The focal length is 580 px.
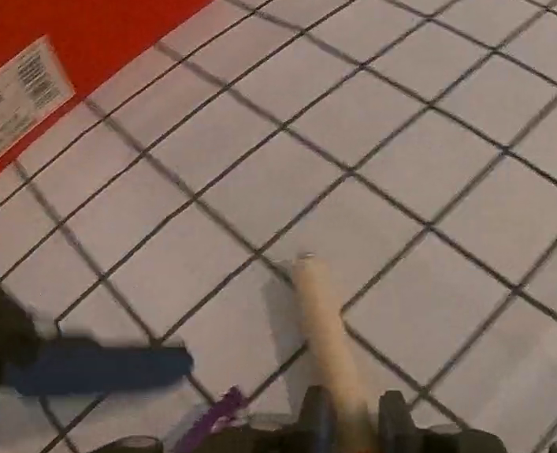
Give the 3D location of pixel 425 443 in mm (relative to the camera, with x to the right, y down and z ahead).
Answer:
(25, 37, 94)

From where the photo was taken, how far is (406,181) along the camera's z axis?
206 mm

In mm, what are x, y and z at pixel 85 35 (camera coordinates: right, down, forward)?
(-91, -88, 252)

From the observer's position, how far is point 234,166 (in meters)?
0.226

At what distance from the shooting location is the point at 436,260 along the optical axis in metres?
0.186

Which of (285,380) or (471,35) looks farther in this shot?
(471,35)

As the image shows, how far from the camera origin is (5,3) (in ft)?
0.701

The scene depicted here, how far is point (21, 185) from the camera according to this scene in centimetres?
24.8

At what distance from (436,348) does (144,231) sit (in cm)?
11.4

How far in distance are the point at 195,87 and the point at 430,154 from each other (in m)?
0.110

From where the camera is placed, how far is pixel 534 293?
17.2cm

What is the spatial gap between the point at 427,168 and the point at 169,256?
0.098m

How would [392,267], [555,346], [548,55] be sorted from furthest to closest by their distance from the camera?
[548,55], [392,267], [555,346]

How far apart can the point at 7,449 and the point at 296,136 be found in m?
0.159

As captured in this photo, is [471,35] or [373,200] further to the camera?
[471,35]

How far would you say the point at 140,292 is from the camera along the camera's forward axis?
0.203m

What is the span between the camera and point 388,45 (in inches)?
9.82

